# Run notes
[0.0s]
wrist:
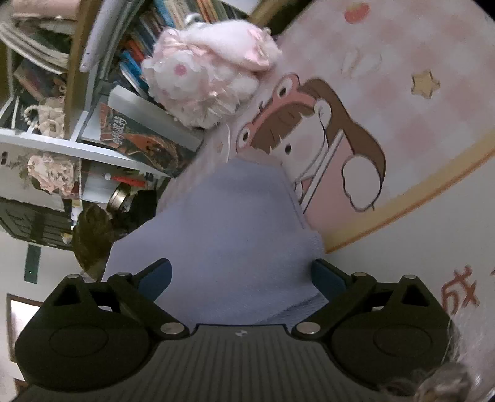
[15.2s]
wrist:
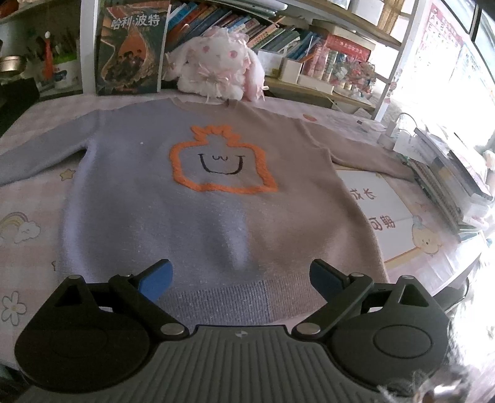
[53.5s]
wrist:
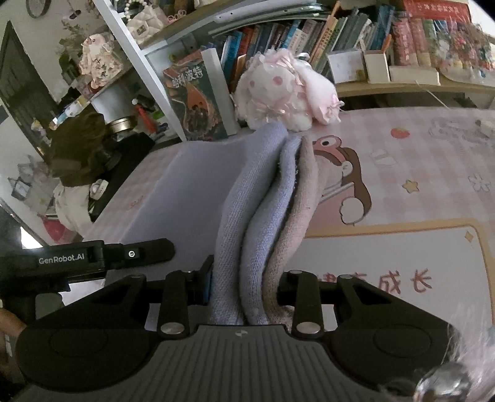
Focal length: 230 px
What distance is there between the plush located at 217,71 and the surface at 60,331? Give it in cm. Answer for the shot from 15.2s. 52 cm.
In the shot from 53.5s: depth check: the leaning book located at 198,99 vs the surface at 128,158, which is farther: The surface at 128,158.
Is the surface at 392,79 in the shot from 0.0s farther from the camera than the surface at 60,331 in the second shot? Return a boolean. True
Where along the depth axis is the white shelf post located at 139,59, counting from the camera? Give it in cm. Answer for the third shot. 48 cm.
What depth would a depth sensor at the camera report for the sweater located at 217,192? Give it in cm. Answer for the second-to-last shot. 26 cm.
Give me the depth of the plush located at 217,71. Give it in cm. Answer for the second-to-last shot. 45 cm.
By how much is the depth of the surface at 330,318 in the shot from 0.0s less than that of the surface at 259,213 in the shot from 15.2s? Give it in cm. 20 cm.
